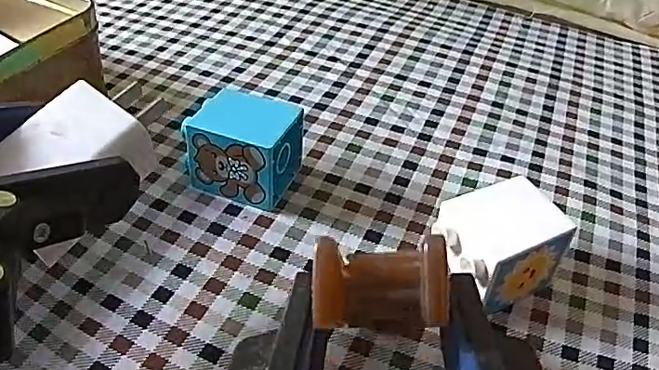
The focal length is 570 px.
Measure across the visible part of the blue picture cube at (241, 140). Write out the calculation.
Actual size ≈ 4.3 cm
Opposite edges: (227, 197), (253, 93)
Size in the image = sqrt((253 - 227)^2 + (197 - 93)^2) = 107 px
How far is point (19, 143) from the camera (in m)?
0.144
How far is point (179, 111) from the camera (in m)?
0.269
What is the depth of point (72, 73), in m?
0.232
